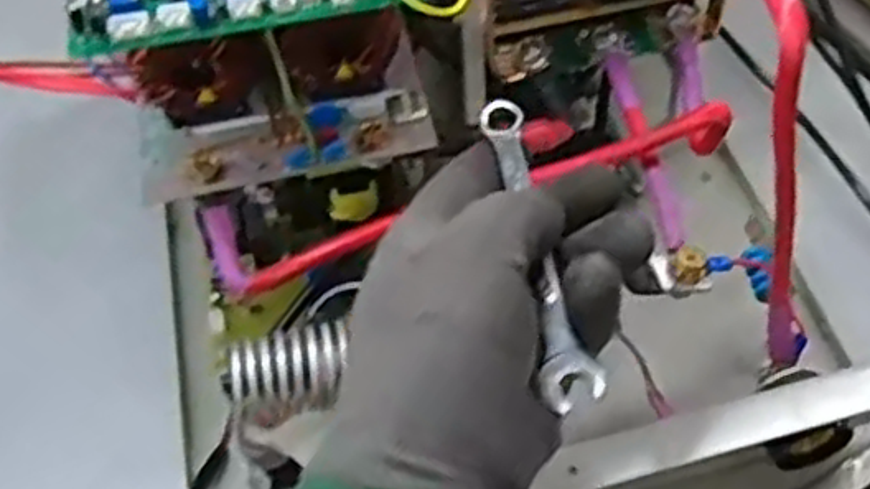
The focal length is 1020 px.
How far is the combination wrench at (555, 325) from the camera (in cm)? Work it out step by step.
Opposite edges: (484, 106), (578, 403)
Real size across the view ≈ 11.0 cm
Size in the image = √((578 − 484)² + (403 − 106)²) = 312 px
Depth = focal length × real size ÷ size in the image = 1020 × 11.0 ÷ 312 = 36.0 cm
